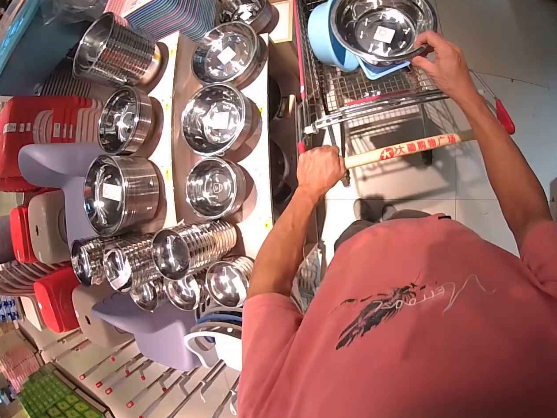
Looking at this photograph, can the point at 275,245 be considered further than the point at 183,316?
No

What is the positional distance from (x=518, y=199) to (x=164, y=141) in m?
0.79

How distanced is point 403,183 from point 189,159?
1101 mm

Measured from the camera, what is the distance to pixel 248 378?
0.27 meters

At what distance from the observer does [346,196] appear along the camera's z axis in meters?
1.44

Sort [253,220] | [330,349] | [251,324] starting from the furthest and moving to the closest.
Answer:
1. [253,220]
2. [251,324]
3. [330,349]

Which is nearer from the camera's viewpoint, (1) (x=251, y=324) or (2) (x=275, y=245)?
(1) (x=251, y=324)

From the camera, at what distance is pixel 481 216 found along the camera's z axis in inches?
48.03

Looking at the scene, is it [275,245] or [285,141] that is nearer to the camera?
[275,245]

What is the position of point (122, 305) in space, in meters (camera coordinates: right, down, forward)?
(-0.556, 0.312, 0.777)

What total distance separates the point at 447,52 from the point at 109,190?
29.90 inches

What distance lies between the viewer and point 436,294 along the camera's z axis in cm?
25.7

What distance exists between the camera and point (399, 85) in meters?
0.96

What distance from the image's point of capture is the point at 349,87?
3.453 ft

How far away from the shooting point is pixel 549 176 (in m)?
1.03

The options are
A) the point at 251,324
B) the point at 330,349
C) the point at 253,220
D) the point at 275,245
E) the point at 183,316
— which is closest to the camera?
the point at 330,349

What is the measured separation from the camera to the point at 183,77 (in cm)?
69.8

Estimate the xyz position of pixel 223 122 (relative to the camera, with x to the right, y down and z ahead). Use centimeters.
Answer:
(-16.6, -24.5, 74.3)

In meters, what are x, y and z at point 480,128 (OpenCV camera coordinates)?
(0.299, -0.130, 0.313)

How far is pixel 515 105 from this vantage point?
1.07 metres

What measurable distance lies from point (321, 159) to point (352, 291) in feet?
0.92

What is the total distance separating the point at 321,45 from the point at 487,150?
721mm

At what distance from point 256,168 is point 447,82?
0.54 metres
